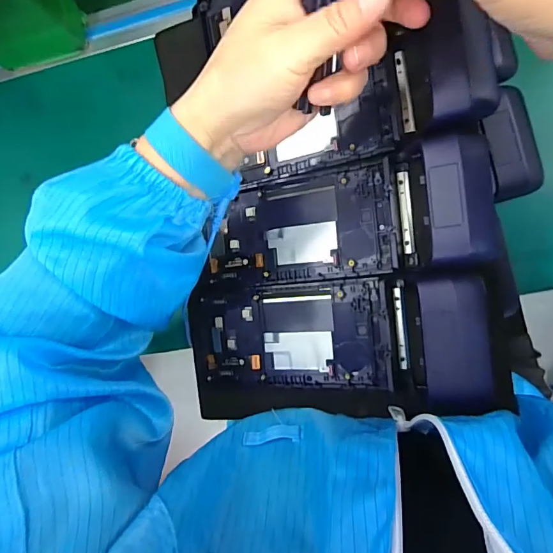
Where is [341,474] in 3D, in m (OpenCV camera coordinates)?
(0.033, 0.101, 0.219)

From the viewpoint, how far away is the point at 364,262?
312mm

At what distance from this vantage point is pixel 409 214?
30.7cm

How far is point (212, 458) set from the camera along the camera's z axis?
0.844 feet

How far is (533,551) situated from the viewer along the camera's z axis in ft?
0.561

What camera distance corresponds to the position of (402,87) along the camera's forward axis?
30.8cm

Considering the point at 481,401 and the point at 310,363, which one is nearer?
the point at 481,401

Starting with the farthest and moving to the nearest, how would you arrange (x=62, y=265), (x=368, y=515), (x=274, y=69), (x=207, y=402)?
(x=207, y=402) → (x=62, y=265) → (x=274, y=69) → (x=368, y=515)

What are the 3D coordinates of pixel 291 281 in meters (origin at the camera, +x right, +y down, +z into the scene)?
(0.012, 0.004, 0.337)

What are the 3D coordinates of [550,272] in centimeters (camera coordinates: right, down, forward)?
(23.5, -0.4, 37.0)

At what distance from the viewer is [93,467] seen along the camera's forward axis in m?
0.210

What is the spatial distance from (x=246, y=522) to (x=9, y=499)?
116 millimetres

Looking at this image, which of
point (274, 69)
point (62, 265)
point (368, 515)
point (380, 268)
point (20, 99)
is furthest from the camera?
point (20, 99)

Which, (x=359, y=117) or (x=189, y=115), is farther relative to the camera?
(x=359, y=117)

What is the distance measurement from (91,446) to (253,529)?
9.5cm

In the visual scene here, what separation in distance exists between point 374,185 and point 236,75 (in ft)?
0.433

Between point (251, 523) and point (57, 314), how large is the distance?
0.161 m

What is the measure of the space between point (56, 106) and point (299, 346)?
0.379 meters

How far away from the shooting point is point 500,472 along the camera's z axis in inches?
7.70

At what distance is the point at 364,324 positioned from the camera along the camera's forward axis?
0.315m

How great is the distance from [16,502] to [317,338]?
20.9 cm

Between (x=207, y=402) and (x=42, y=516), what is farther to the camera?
(x=207, y=402)

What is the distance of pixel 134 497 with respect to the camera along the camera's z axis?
21.4 cm
